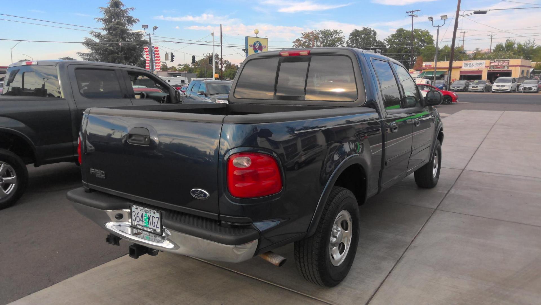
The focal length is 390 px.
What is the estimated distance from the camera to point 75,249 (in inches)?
151

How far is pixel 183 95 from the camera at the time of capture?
1009cm

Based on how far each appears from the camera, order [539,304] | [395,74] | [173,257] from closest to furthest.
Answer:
[539,304]
[173,257]
[395,74]

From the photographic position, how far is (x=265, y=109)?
4223 millimetres

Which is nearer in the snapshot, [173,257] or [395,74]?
[173,257]

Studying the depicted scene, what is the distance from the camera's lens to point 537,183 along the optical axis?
6301 millimetres

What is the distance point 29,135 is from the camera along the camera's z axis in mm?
5000

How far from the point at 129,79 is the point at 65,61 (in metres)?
0.98

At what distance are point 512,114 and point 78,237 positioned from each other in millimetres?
18193

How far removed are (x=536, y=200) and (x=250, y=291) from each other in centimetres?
457

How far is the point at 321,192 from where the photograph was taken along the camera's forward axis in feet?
8.93

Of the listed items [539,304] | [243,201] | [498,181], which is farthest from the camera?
[498,181]

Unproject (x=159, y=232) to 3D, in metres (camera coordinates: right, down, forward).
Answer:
(-0.74, 0.53, 2.56)

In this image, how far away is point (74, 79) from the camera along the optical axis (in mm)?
5555

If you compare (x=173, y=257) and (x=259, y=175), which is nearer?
(x=259, y=175)

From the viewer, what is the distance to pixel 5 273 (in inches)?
132

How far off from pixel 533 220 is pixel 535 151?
5.22 metres

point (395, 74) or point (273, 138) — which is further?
point (395, 74)

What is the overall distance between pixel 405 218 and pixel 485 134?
8.64m

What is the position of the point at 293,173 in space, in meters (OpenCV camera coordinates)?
(0.14, 0.13, 2.46)

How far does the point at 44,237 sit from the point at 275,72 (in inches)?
118

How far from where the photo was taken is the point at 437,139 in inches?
234

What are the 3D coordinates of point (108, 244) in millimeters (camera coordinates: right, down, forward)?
(-1639, 933, 3924)
